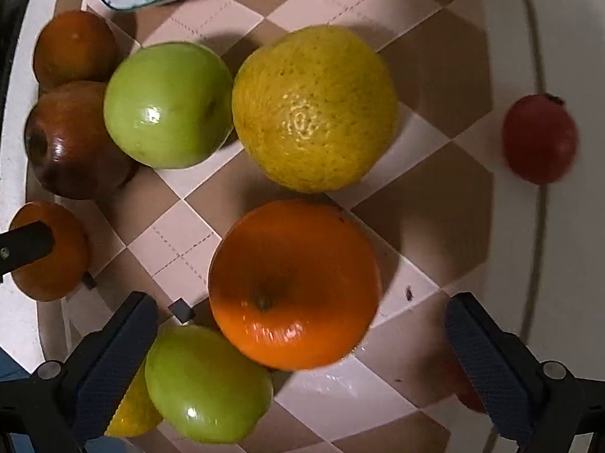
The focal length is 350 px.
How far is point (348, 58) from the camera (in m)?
0.097
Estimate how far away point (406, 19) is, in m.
0.134
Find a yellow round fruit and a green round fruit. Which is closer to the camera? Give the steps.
Yellow round fruit: pixel (313, 97), depth ≈ 9.5 cm
Green round fruit: pixel (168, 115), depth ≈ 11.9 cm
Depths: 9.5 < 11.9
Closer to the camera: yellow round fruit
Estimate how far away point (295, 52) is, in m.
0.098
